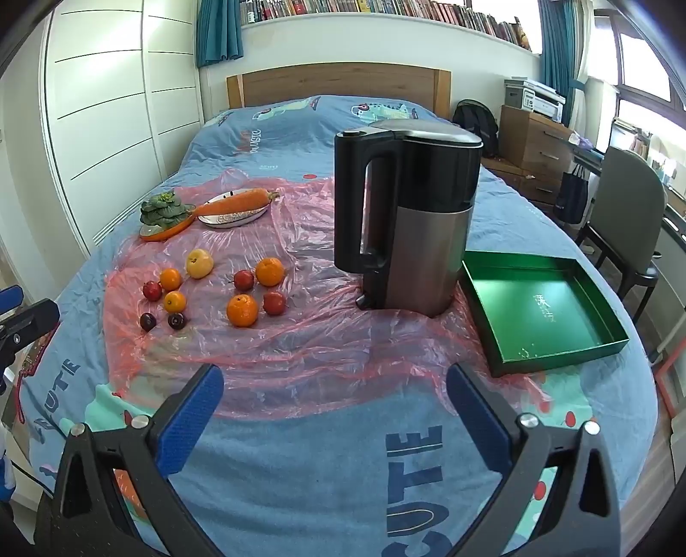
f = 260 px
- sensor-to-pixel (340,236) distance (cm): 25.5
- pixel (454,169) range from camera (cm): 21.7
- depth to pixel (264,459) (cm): 21.0
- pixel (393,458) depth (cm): 21.1
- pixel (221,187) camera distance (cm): 68.9
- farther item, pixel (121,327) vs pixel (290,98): pixel (290,98)
